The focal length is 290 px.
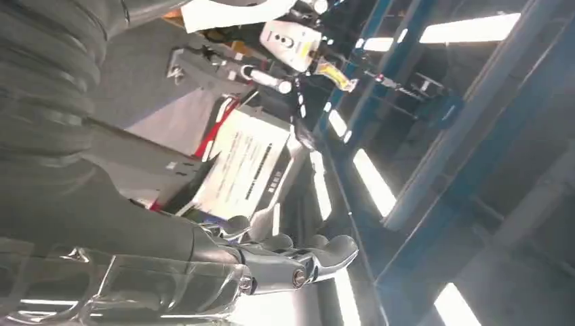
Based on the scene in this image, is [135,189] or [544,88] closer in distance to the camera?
[135,189]

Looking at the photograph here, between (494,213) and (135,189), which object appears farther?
(494,213)

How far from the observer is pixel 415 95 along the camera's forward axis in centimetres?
218.3

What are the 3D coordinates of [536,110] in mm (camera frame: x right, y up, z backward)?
(1706, 377, -1996)

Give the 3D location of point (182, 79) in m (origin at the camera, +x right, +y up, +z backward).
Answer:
(-1.372, 1.123, -3.813)

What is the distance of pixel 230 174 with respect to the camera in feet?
23.408

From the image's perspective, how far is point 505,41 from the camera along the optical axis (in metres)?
2.102

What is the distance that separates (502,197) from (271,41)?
1.956 m

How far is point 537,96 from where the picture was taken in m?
1.951

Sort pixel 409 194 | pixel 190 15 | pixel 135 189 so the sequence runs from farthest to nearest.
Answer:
pixel 409 194
pixel 135 189
pixel 190 15

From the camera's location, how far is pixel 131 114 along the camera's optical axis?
280.4 centimetres

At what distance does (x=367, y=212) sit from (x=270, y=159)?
3820mm

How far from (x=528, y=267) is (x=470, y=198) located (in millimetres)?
664

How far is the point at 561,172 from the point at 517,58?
35.78 inches

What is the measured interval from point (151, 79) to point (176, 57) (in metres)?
0.558

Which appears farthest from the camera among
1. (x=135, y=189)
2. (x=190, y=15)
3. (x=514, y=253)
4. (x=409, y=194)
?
(x=409, y=194)

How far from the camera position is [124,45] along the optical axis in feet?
7.545

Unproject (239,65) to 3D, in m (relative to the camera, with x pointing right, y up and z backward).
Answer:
(-0.345, 0.703, -2.066)

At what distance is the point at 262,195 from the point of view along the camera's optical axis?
269.96 inches

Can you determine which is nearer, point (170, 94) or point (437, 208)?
point (437, 208)

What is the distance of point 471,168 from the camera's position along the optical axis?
2200mm

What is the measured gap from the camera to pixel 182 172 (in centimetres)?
133.1

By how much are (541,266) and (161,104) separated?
3668 millimetres
